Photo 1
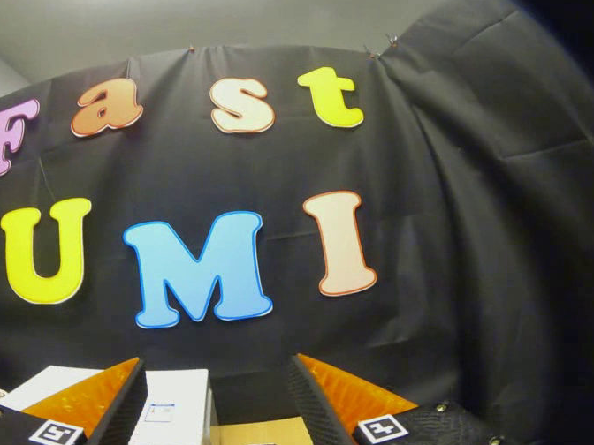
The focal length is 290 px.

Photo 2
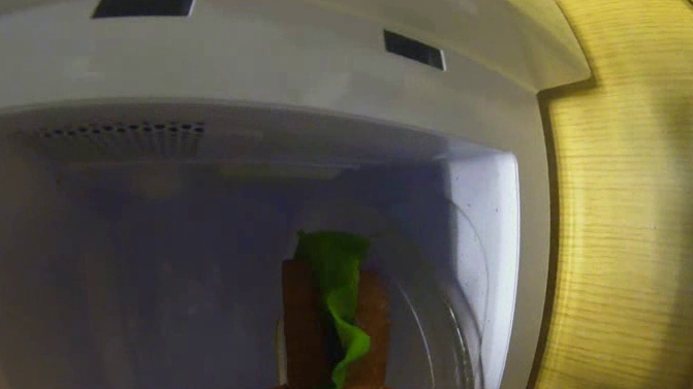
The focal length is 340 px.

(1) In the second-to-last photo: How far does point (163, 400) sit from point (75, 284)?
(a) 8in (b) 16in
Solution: (b)
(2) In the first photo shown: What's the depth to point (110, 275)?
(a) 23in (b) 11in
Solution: (a)
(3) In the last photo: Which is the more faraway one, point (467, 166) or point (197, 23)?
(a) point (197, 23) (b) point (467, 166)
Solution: (b)
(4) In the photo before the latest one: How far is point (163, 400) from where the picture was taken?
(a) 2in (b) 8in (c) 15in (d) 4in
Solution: (c)
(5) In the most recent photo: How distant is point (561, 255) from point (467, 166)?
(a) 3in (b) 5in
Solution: (a)
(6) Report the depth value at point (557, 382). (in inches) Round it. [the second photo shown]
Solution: 5in
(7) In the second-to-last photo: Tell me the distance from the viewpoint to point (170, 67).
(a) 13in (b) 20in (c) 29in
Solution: (c)
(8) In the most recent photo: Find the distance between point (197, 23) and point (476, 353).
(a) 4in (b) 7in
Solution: (b)
